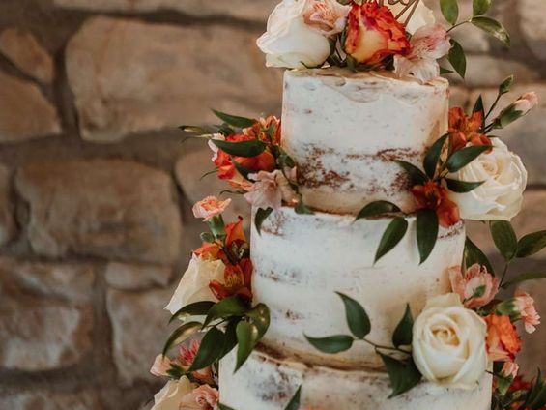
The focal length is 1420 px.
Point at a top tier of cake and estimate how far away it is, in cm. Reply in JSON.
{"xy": [359, 133], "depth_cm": 126.2}
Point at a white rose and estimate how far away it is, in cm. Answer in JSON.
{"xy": [449, 342], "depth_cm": 123.4}
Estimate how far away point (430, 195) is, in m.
1.271
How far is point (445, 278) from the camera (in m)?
1.319
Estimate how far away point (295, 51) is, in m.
1.261
